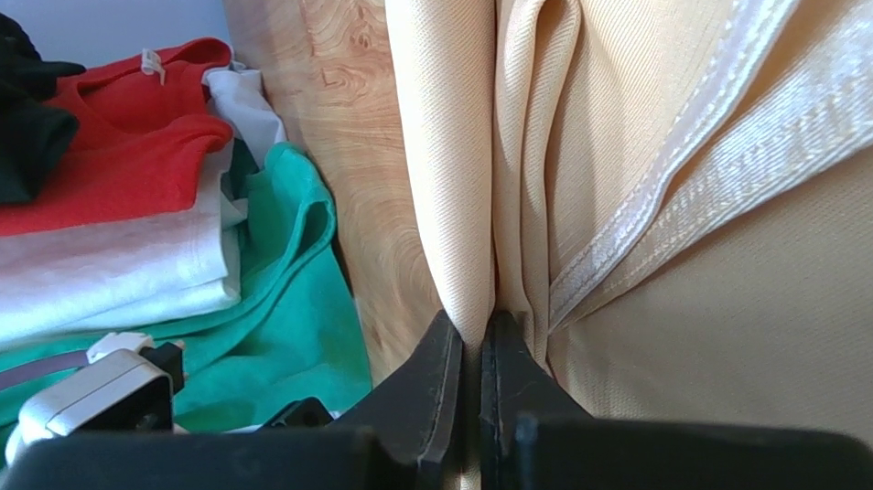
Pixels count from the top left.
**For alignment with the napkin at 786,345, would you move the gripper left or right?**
right

